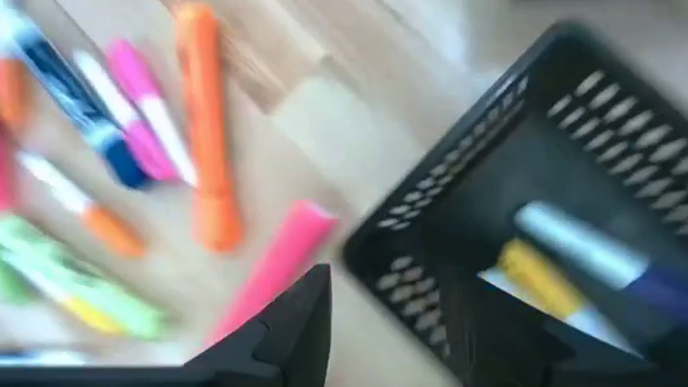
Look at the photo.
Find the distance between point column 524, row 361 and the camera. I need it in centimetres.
About 6.4 cm from the camera.
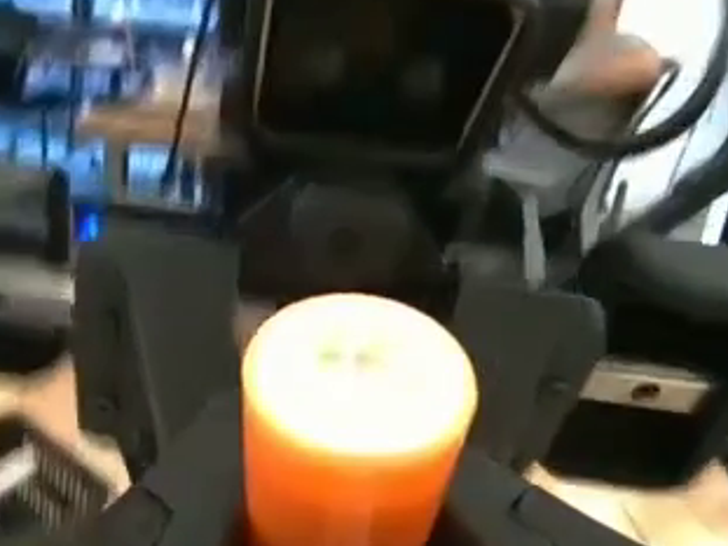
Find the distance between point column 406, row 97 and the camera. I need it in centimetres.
About 14.8 cm from the camera.
